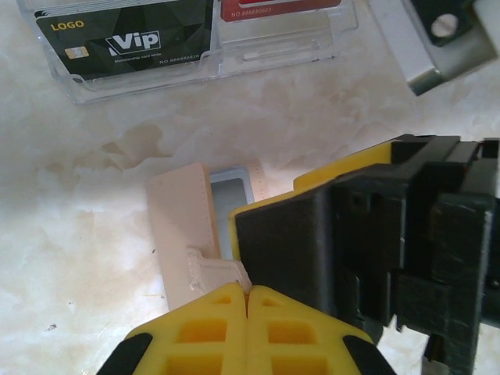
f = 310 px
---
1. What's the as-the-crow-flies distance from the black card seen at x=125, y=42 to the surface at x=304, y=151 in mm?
139
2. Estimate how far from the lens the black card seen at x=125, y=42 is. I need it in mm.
177
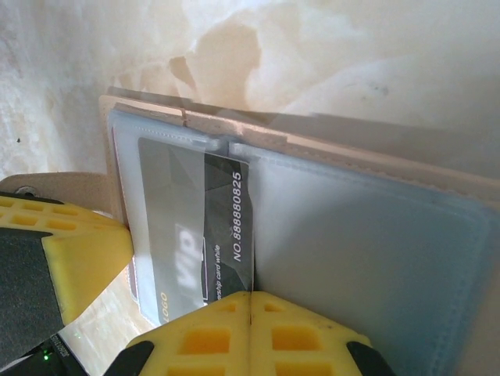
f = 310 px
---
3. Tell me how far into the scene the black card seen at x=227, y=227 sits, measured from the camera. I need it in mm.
96
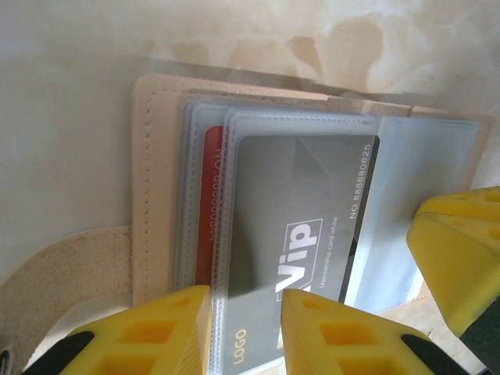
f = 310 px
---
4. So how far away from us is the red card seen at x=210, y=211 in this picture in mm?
87
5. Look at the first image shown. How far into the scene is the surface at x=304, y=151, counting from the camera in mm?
233
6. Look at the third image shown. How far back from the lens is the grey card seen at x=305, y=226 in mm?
104
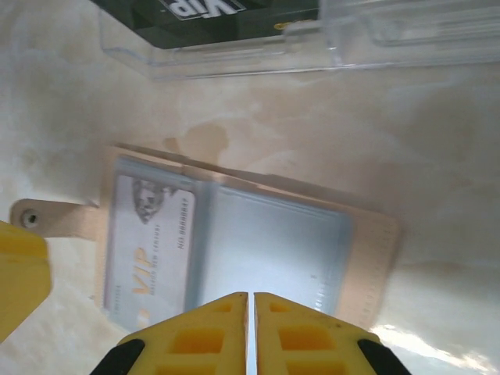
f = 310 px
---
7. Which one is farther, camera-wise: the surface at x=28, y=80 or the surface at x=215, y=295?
surface at x=28, y=80
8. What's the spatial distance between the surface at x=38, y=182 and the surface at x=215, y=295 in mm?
162
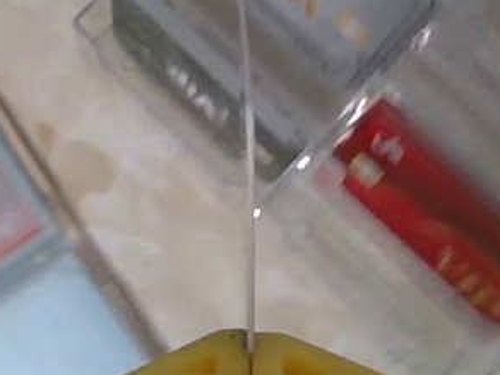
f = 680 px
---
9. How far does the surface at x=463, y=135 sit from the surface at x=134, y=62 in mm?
139
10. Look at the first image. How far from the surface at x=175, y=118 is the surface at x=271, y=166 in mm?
77
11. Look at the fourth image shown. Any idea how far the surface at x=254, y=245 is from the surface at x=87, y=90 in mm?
142
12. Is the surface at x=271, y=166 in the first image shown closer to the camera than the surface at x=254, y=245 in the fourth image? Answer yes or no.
no
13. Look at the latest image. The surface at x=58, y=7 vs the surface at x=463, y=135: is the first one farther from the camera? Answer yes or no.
yes
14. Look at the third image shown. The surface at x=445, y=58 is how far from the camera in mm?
126
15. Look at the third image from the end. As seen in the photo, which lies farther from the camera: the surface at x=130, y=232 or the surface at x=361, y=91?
surface at x=361, y=91
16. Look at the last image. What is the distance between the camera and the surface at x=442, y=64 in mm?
205
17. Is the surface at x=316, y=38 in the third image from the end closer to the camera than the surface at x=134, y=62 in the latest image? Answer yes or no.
yes
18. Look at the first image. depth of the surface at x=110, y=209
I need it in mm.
203
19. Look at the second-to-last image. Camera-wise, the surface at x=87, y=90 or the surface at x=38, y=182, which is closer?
surface at x=87, y=90
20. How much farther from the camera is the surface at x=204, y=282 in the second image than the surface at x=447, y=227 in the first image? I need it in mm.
40
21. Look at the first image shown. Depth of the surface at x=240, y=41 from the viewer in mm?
224
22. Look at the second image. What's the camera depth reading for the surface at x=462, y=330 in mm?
63
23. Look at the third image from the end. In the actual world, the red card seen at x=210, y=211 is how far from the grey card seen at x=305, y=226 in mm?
35
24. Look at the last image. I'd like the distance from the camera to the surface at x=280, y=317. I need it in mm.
272
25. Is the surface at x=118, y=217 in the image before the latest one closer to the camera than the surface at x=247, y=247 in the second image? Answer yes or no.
no
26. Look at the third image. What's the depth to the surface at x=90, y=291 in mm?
85
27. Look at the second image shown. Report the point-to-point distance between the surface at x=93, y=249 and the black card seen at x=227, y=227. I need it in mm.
60
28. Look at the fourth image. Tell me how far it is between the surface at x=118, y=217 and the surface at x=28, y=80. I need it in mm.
129
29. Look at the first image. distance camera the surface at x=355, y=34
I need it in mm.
244
